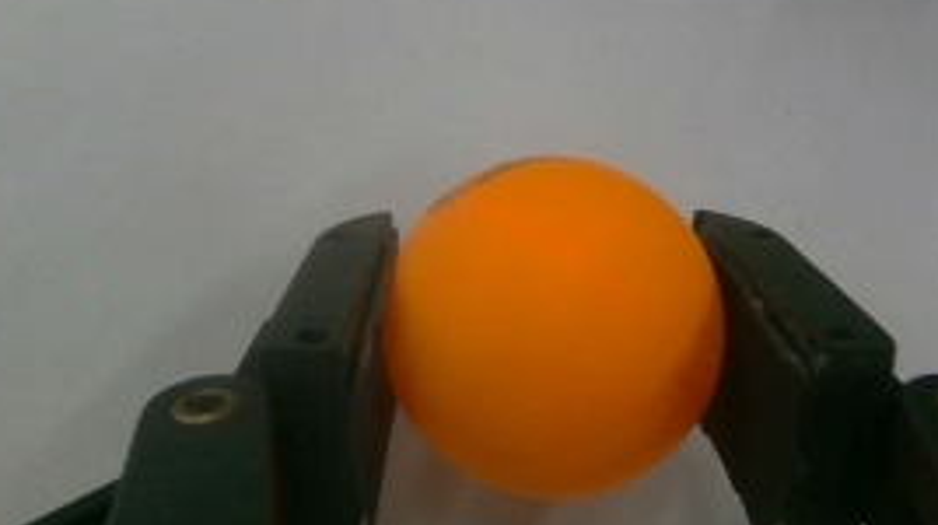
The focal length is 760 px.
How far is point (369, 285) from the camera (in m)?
0.084
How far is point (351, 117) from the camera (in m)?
0.142
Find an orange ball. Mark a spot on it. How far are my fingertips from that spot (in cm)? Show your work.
Where the fingertips would meet: pixel (534, 278), depth ≈ 11.4 cm
Orange ball: pixel (554, 330), depth ≈ 7.2 cm
Ahead = object depth - fingertip depth = 7.2 - 11.4 = -4.2 cm
Right of the fingertips ≈ -0.2 cm
Down from the fingertips ≈ 0.2 cm
Distance = √(ahead² + right² + down²) = √((-4.2)² + (-0.2)² + 0.2²) = 4.2 cm
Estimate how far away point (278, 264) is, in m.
0.125
